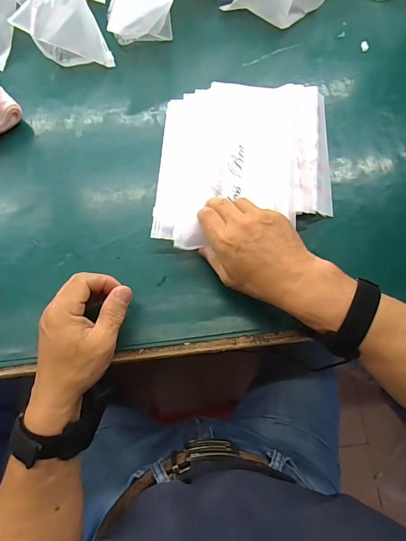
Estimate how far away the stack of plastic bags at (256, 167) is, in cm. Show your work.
Edges: (158, 169), (330, 169)
Real span ≈ 21.7 cm
Span in pixels = 330 − 158 = 172 px
Focal length ≈ 360 px
Depth = focal length × real span / span in pixels = 360 × 21.7 / 172 = 45.4 cm
